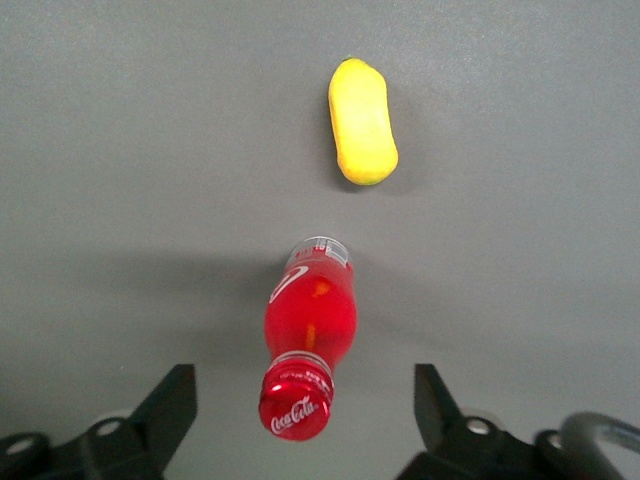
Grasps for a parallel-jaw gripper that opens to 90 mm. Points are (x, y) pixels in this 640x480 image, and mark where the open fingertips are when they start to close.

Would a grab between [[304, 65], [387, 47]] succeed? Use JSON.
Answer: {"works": false, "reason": "slips"}

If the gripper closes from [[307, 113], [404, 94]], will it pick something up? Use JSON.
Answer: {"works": true}

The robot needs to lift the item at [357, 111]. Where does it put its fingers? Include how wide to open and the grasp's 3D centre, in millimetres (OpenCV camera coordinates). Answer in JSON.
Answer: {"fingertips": [[317, 132], [399, 116]], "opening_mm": 59, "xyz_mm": [24, -82, 272]}

